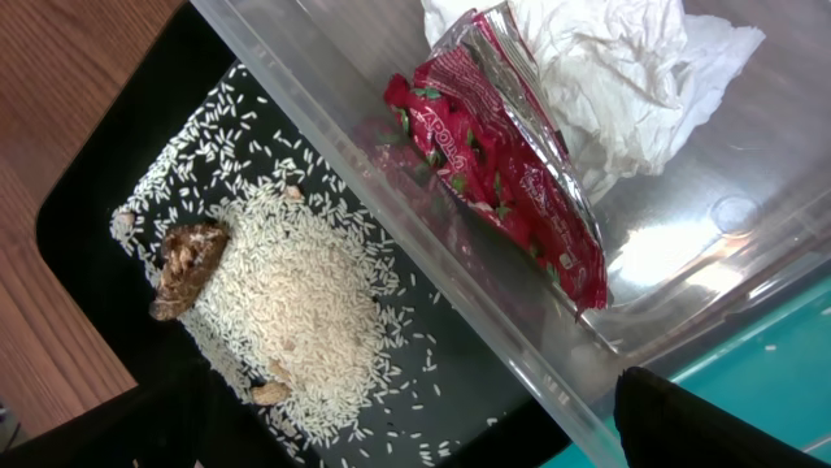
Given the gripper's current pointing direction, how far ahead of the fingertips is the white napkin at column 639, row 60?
104 mm
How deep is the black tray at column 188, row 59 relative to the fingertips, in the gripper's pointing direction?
173 mm
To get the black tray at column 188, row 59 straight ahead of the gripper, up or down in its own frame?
Up
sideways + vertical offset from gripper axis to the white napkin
Right 86 mm, then up 62 mm
